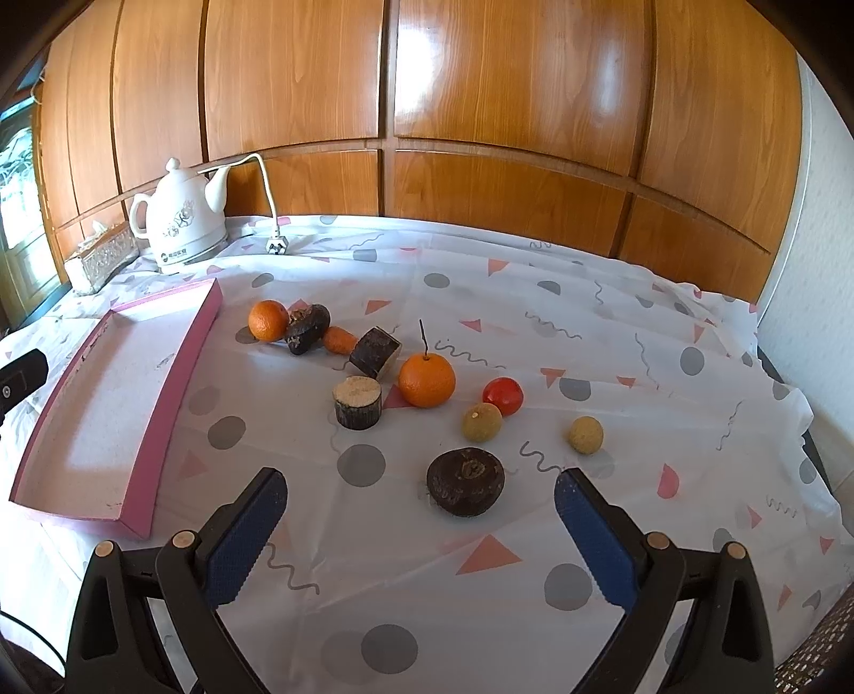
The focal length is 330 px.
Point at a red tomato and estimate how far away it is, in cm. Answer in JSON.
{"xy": [503, 395], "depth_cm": 22.7}
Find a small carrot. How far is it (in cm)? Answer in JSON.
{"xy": [339, 340], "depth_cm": 27.0}
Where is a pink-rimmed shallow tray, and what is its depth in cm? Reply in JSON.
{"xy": [184, 347], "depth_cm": 23.0}
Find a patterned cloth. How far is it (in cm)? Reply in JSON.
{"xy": [614, 342], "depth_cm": 30.6}
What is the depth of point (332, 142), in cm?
41.8
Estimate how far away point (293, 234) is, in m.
0.48
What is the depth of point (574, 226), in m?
0.43
